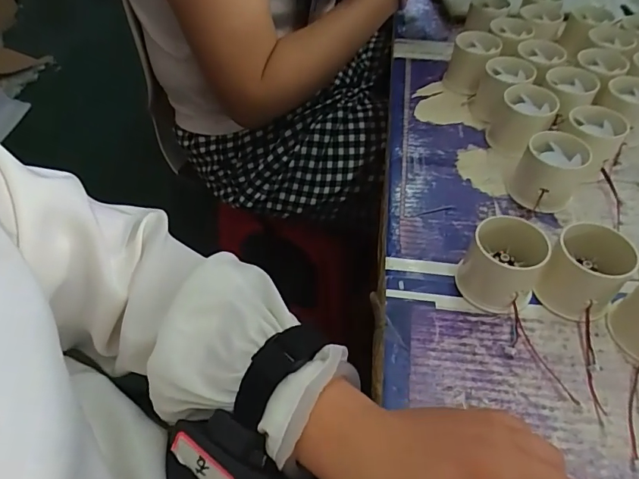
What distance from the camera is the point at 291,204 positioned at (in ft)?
2.150

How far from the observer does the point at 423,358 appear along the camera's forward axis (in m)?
0.309

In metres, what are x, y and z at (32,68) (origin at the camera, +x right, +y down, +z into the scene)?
(-1.198, -0.713, 1.854)

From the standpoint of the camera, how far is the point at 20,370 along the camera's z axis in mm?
192

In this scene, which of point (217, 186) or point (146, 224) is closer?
point (146, 224)

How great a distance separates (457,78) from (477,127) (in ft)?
0.259

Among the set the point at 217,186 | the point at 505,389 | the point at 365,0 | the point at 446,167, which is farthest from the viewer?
the point at 217,186

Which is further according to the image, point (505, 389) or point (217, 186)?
point (217, 186)

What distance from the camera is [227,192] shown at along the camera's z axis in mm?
675

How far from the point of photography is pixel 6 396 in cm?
18.4

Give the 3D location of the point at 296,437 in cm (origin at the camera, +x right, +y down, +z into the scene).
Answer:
(-1.2, 10.5, 23.6)

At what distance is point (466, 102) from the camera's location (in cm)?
51.0

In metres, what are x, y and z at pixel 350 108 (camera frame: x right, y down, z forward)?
(0.045, -0.190, 0.645)

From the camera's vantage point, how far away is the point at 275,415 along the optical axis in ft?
0.783

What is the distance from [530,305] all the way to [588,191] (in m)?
0.151

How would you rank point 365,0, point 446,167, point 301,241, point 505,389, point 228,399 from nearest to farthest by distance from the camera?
point 228,399 → point 505,389 → point 446,167 → point 365,0 → point 301,241

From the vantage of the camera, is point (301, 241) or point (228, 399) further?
point (301, 241)

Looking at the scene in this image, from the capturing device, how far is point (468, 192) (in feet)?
1.361

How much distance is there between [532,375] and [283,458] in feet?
0.577

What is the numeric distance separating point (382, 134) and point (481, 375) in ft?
1.351

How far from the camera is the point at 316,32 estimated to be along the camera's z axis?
487 millimetres

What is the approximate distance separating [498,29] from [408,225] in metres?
0.314

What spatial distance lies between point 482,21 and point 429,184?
0.315m
